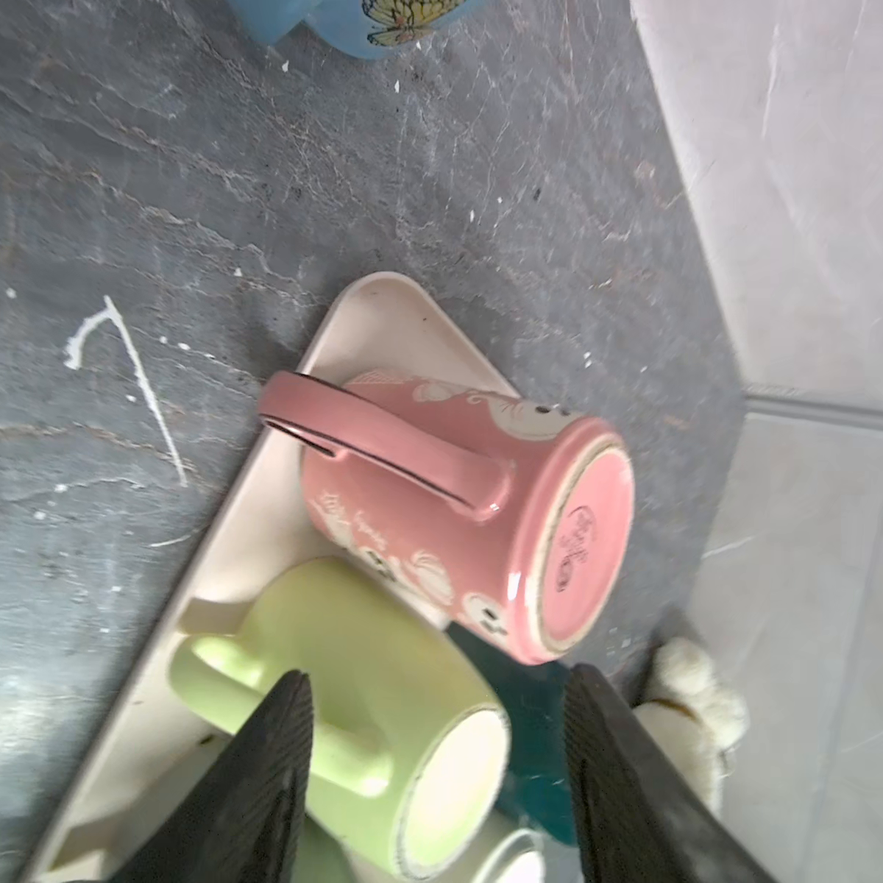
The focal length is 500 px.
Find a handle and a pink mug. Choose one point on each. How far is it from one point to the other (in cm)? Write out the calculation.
Handle: at (325, 415), depth ≈ 15.9 cm
Pink mug: at (472, 488), depth ≈ 15.2 cm
Difference across the image ≈ 5.1 cm
Depth difference = 15.9 - 15.2 = 0.7 cm
Distance = sqrt(difference across the image^2 + depth difference^2) = sqrt(5.1^2 + 0.7^2) = 5.1 cm
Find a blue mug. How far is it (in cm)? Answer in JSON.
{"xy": [364, 29], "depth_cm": 18.7}
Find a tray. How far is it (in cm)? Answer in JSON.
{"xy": [384, 323], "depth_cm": 24.4}
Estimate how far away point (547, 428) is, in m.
0.164
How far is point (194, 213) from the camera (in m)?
0.181
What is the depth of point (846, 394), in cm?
69.8
